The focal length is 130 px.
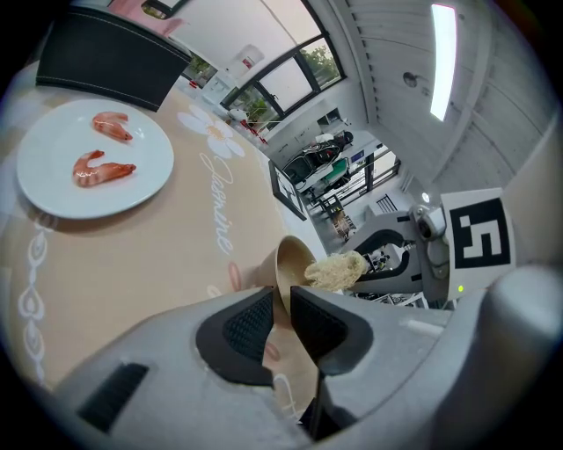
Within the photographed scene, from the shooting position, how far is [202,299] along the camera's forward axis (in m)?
0.091

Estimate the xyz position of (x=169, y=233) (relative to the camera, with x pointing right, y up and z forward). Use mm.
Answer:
(-96, -10, 93)

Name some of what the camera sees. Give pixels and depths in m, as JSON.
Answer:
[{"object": "bowl", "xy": [290, 264], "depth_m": 0.176}, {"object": "scrubber", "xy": [336, 271], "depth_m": 0.138}]

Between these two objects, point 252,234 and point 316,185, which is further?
point 316,185

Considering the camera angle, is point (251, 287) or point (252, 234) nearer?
point (251, 287)

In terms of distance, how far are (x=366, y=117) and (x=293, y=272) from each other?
3.827 m

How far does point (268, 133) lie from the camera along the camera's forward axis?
2328 mm

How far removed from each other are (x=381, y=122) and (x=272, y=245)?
389.0 cm

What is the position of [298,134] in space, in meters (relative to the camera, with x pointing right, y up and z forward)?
(0.281, 1.490, 1.996)

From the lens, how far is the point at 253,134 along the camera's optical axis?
1.948 metres

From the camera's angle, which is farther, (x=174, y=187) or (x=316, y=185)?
(x=316, y=185)

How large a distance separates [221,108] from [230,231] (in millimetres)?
2391

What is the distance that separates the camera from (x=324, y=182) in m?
3.473

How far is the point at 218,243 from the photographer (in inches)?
5.26

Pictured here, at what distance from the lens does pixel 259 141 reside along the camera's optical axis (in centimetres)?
208.8

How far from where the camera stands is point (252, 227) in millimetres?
200

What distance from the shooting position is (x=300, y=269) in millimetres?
176

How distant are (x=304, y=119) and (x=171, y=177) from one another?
2.648m
